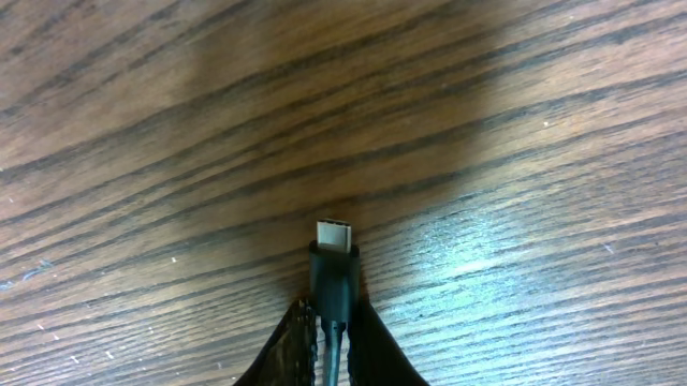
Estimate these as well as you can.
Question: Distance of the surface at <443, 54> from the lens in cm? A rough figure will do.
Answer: 7cm

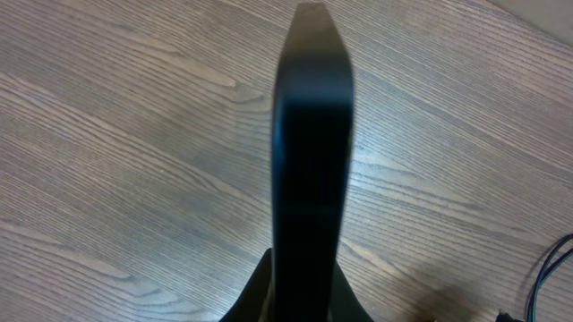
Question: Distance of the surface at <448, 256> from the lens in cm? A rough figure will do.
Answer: 39cm

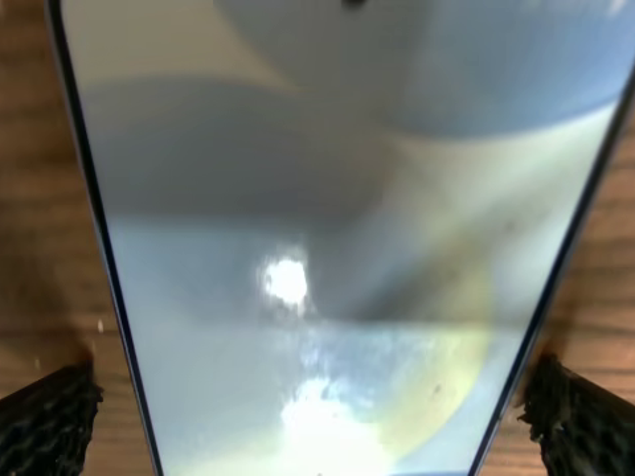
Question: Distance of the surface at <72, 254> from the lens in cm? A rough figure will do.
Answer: 8cm

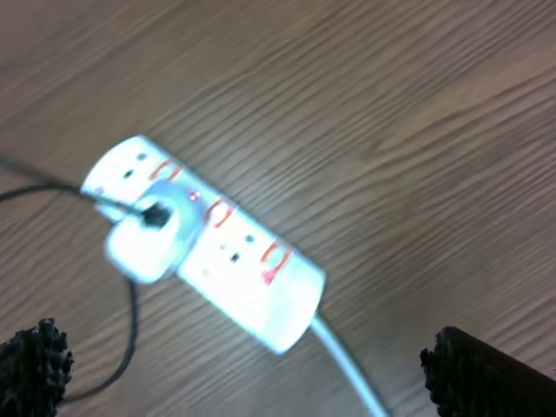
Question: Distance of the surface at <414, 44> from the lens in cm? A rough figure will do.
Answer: 31cm

